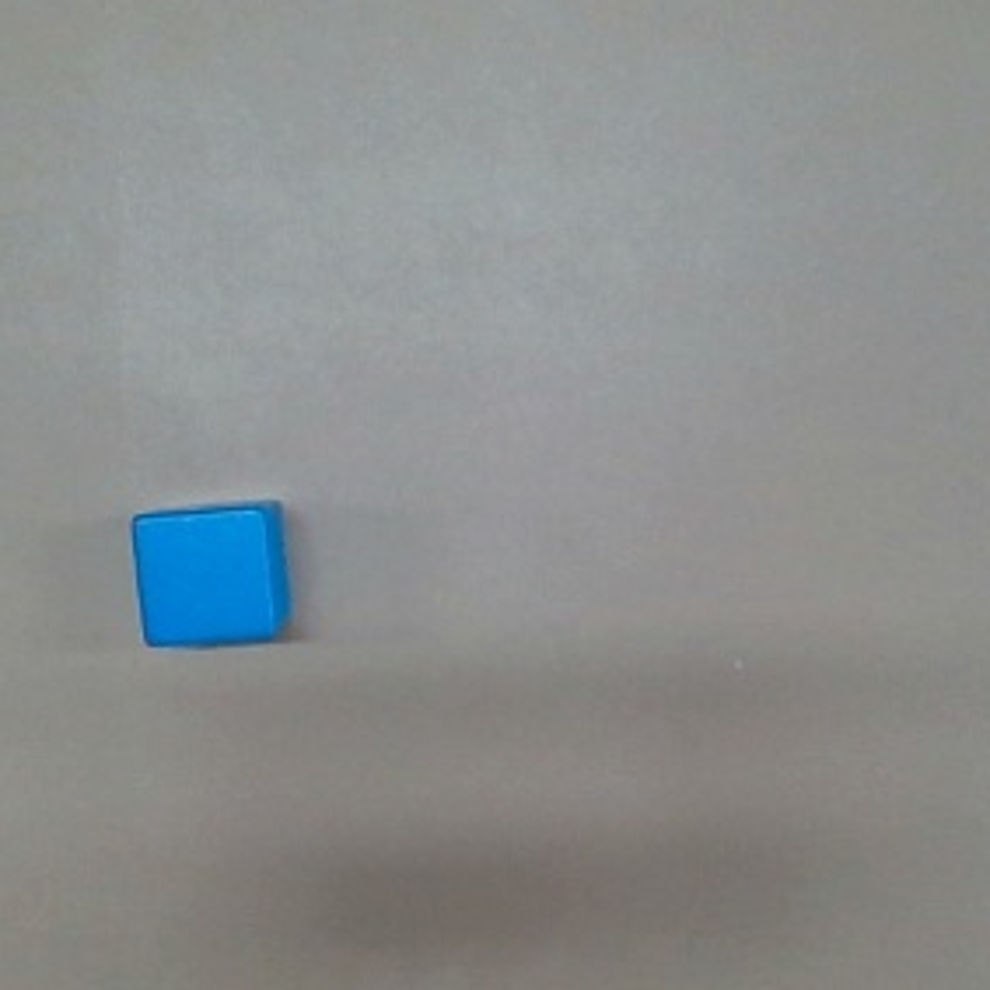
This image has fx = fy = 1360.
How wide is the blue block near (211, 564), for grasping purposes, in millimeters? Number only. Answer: 55
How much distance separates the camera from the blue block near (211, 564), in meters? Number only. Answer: 0.498
